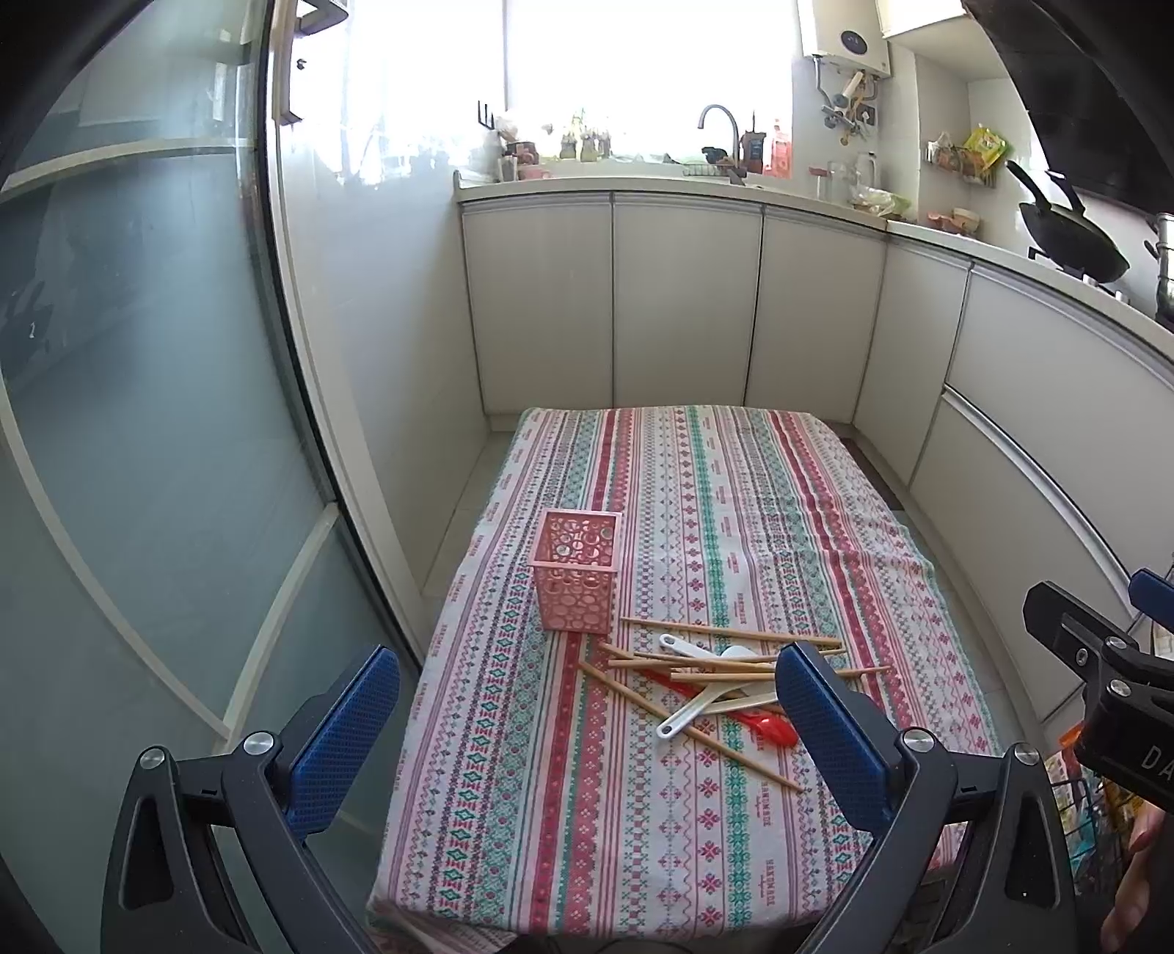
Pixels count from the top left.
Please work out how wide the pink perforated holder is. 73 mm
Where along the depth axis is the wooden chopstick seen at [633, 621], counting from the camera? 461 mm
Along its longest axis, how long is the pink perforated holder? 120 mm
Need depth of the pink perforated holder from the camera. 457 mm
